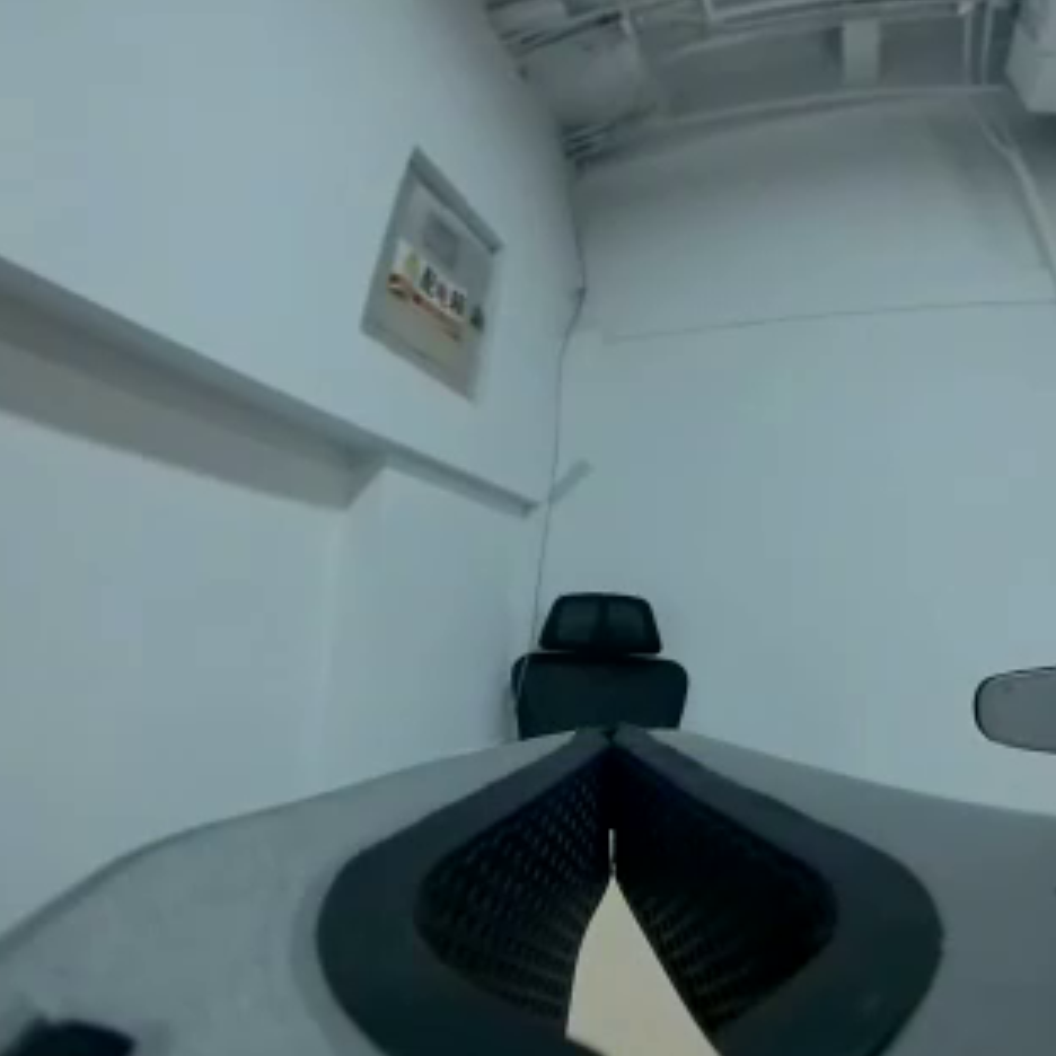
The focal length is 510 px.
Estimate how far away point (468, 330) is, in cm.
146.5
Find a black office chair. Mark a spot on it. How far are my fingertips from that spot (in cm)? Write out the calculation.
Where the fingertips would meet: at (623, 712), depth ≈ 11.0 cm
Black office chair: at (600, 661), depth ≈ 149.7 cm
Ahead = object depth - fingertip depth = 149.7 - 11.0 = 138.7 cm
Right of the fingertips ≈ 2.9 cm
Down from the fingertips ≈ 50.6 cm
Total distance = √(ahead² + right² + down²) = √(138.7² + 2.9² + 50.6²) = 147.7 cm
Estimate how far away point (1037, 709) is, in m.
0.129
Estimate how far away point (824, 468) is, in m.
1.486
